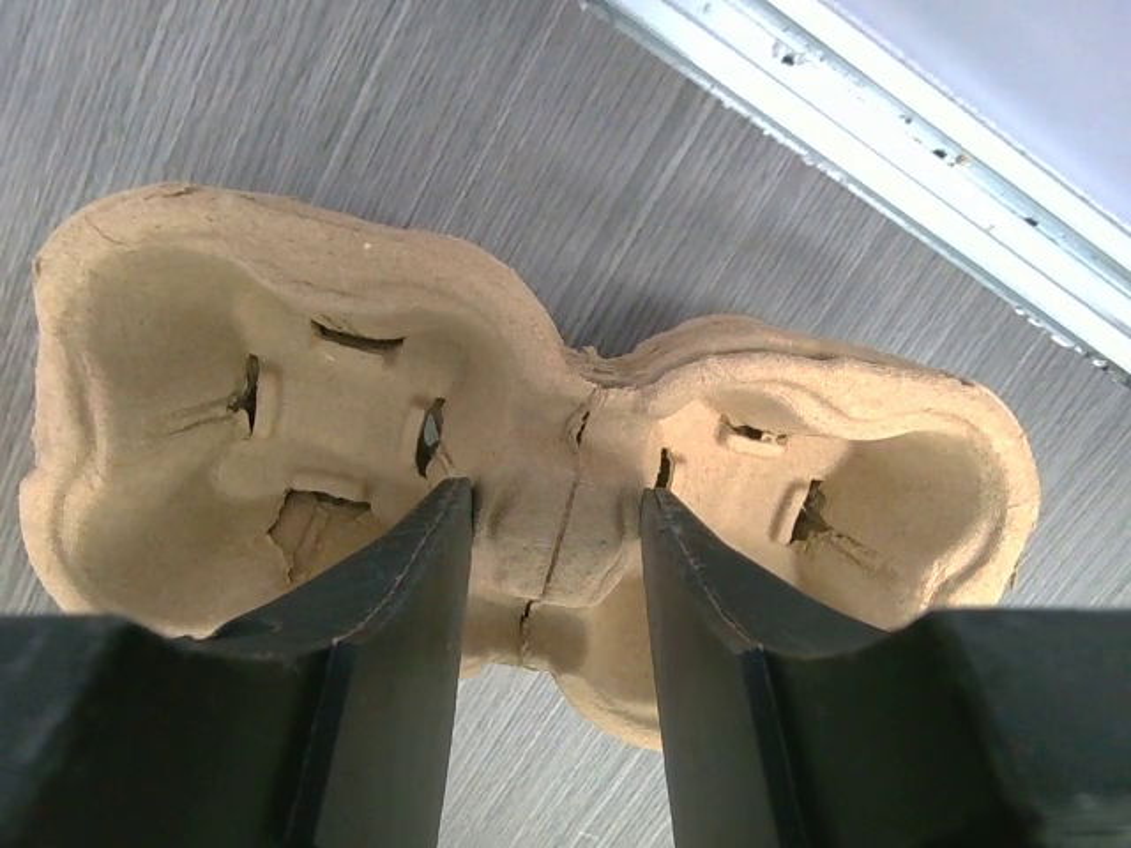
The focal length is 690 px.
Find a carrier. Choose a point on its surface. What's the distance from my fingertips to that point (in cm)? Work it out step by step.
Where the fingertips would meet: pixel (555, 506), depth ≈ 14.9 cm
Carrier: pixel (197, 338), depth ≈ 15.1 cm
Ahead = object depth - fingertip depth = 15.1 - 14.9 = 0.2 cm
Right of the fingertips ≈ -7.9 cm
Down from the fingertips ≈ -3.7 cm
Straight-line distance = √(ahead² + right² + down²) = √(0.2² + (-7.9)² + (-3.7)²) = 8.7 cm
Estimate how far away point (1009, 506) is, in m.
0.153
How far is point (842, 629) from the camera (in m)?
0.073
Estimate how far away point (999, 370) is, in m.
0.235
